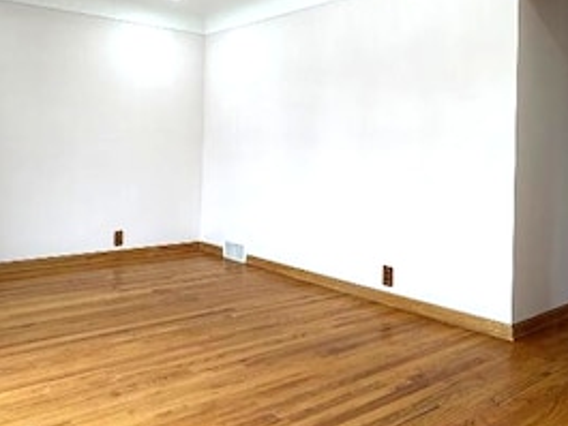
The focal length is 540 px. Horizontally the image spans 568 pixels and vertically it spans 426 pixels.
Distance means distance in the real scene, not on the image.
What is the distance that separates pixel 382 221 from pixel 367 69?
1.10 m

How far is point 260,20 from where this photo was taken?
4717 mm

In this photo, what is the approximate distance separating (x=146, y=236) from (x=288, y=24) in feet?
7.82

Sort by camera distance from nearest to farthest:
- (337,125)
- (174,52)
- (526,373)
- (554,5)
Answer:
(526,373), (554,5), (337,125), (174,52)

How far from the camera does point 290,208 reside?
4620 mm

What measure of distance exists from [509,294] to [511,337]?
24 cm

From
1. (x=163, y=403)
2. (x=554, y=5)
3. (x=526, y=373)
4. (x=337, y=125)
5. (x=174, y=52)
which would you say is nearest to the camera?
(x=163, y=403)

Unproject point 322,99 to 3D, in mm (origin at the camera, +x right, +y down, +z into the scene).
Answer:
(281, -928, 4265)

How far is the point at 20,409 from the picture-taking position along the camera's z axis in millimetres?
2198

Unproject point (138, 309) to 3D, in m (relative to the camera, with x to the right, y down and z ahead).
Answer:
(-0.98, 0.61, 3.58)

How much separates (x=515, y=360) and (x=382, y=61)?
2054 mm

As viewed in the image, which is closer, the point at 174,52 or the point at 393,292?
the point at 393,292

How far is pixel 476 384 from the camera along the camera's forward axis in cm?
269

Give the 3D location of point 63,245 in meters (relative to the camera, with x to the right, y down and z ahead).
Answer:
(-1.94, 0.26, 4.60)

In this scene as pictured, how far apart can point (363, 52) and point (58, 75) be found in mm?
2563

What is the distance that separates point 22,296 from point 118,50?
2.35 meters

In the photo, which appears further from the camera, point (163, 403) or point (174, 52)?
point (174, 52)

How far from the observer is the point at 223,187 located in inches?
208

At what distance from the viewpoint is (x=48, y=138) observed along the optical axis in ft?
14.4

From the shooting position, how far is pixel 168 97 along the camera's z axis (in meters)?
5.16

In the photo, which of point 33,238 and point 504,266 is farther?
point 33,238

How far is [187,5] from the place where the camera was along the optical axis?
15.6 feet

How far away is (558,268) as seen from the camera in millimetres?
3698
